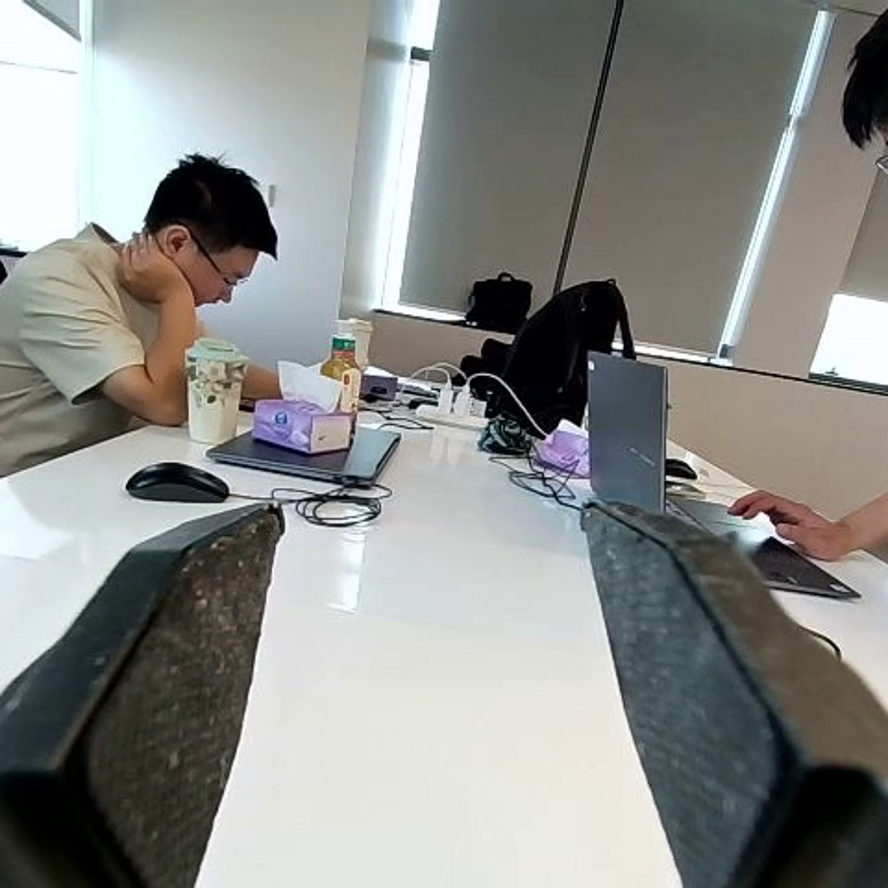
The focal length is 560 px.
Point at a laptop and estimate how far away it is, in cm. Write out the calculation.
Location: (356, 467)
Opposite edges: (209, 456), (391, 456)
Apparent size = 391 - 209 = 182 px
Physical size: about 27.5 cm
Distance = focal length * physical size / apparent size = 560 * 27.5 / 182 = 84.6 cm
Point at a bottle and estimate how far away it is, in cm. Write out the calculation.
Location: (348, 402)
Opposite edges: (333, 338), (352, 421)
Apparent size = sqrt((352 - 333)^2 + (421 - 338)^2) = 85 px
Physical size: about 14.2 cm
Distance = focal length * physical size / apparent size = 560 * 14.2 / 85 = 93.6 cm
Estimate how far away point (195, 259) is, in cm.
101.1
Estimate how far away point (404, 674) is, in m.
0.40
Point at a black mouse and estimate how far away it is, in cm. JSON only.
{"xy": [167, 481], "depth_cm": 62.9}
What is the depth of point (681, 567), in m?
0.07
